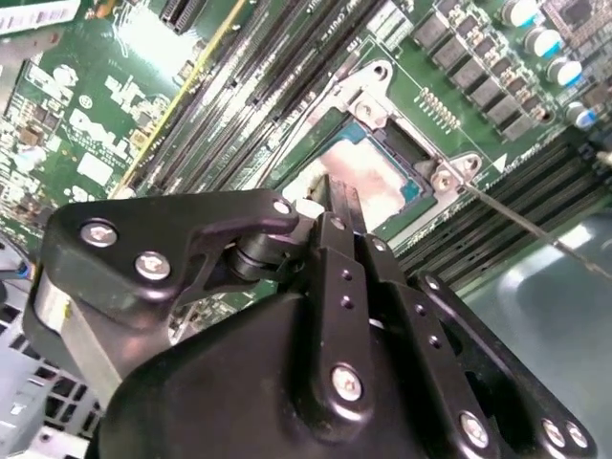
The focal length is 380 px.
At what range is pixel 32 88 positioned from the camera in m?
0.155

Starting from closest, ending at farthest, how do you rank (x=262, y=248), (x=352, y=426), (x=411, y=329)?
(x=352, y=426) → (x=411, y=329) → (x=262, y=248)

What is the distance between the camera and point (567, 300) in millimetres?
166

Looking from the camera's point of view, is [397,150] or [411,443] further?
[397,150]

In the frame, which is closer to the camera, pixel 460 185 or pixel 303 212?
pixel 303 212

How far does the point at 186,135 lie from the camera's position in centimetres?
15.9

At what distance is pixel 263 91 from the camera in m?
0.148

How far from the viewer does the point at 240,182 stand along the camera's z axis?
0.566 feet

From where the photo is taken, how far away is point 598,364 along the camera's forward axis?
14.2 cm

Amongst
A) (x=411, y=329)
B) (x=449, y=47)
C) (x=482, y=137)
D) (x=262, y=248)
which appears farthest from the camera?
(x=482, y=137)

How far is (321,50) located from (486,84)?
0.062 metres

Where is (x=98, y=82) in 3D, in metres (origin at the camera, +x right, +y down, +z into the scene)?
(-0.084, -0.058, 0.152)

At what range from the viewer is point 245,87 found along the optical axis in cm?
14.8

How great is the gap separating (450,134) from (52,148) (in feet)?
0.576

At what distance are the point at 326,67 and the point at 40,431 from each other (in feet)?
0.661

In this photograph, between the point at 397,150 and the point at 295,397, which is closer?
the point at 295,397

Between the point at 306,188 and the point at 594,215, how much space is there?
0.134 m

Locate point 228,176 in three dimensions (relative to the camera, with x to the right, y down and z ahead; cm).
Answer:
(-3.4, -2.3, 17.1)

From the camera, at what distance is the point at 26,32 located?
0.331 ft

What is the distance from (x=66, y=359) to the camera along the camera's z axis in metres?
0.081

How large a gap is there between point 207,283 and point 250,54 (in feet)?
0.287

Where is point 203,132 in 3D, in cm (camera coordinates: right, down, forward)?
(-4.3, -3.9, 15.9)
